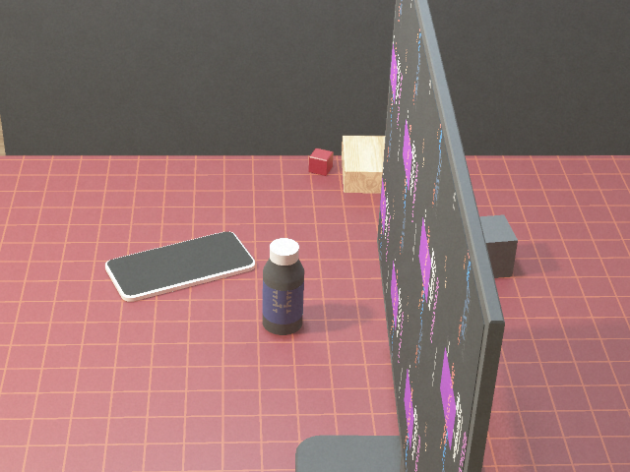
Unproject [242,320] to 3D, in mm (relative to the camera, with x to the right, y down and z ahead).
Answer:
(-78, 91, 1318)

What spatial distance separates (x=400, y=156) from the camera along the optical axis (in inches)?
40.20

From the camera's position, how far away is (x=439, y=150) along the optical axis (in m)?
0.789

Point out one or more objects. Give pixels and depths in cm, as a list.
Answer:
- bottle (283,288): 126.4 cm
- block (362,163): 152.9 cm

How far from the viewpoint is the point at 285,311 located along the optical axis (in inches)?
50.43

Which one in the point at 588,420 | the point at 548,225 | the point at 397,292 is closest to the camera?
the point at 397,292

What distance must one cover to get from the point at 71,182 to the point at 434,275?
0.824 m

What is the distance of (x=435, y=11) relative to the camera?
1.822 metres

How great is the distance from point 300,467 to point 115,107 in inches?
35.75

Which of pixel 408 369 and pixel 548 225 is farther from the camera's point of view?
pixel 548 225

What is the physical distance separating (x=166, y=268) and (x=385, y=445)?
0.358m

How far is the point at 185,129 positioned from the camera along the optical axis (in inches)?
75.32

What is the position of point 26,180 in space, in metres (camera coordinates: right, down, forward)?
(-0.361, -0.069, 1.528)

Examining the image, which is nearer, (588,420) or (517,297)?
(588,420)

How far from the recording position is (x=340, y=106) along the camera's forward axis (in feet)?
6.253

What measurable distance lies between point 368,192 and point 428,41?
2.207 ft

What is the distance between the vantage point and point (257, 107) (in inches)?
74.74

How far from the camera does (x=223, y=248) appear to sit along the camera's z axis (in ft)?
4.629
